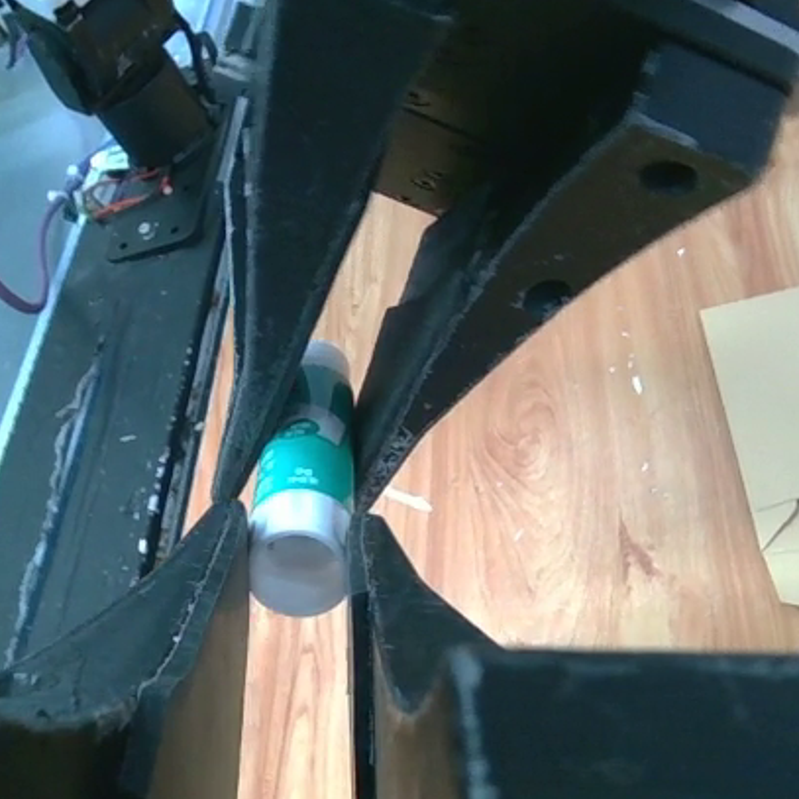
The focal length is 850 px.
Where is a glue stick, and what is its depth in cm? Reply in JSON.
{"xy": [305, 468], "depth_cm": 15.6}
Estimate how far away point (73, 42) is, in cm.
46.2
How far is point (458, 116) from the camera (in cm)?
14.2
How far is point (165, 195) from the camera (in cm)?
55.6
